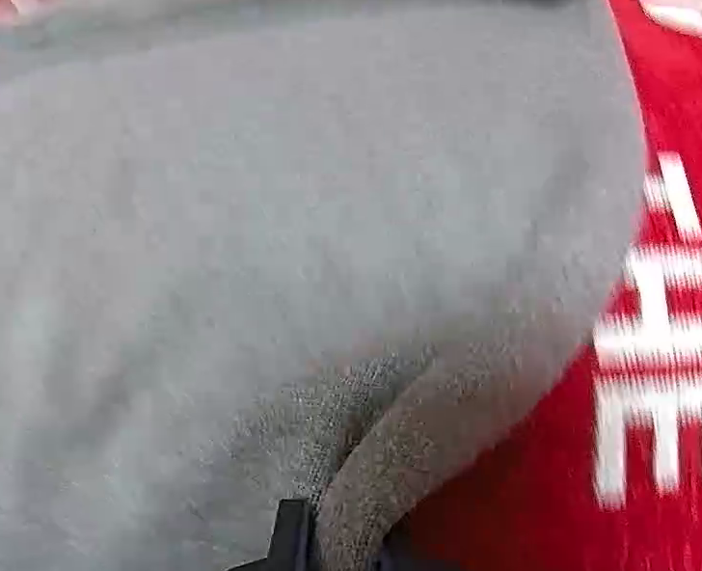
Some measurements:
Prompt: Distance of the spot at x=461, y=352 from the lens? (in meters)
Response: around 0.140m

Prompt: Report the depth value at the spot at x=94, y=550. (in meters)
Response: around 0.134m

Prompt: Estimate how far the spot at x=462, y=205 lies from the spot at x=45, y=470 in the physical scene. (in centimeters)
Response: around 14.5cm

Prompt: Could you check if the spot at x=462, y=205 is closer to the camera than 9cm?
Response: nope

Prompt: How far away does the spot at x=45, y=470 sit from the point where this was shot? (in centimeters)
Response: around 14.9cm

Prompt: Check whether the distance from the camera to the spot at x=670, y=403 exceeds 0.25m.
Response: nope

